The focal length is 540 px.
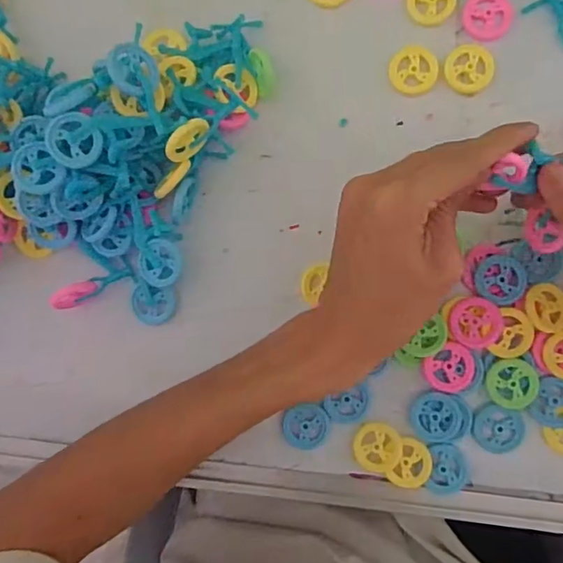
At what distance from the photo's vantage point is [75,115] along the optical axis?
0.297m

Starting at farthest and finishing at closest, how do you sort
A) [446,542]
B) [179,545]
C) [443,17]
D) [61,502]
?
[179,545] → [446,542] → [443,17] → [61,502]

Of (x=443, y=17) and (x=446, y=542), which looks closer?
(x=443, y=17)

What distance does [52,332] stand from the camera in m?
0.376

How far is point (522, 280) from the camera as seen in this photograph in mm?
322

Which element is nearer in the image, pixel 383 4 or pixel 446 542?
pixel 383 4

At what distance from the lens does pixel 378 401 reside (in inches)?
13.12

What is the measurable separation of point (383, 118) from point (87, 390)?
0.279 m

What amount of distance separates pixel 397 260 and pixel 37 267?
247mm

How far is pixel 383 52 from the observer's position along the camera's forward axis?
1.113ft

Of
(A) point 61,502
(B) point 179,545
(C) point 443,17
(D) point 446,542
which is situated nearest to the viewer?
(A) point 61,502

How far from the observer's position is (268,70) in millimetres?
342

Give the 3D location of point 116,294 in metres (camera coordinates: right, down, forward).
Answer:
(-0.120, 0.009, 0.391)

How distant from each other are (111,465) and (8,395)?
4.34 inches

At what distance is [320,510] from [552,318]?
0.218 meters

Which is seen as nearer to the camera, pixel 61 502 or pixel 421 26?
pixel 61 502

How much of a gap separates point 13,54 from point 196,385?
244 mm

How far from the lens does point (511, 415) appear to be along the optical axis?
12.87 inches

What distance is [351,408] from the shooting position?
0.336 meters

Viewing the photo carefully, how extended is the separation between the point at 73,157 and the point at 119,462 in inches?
6.83

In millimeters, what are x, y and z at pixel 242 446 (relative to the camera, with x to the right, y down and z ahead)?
(-25, 105, 342)

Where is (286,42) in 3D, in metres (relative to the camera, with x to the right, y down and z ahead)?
(0.003, -0.153, 0.344)

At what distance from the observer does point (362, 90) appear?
13.39 inches
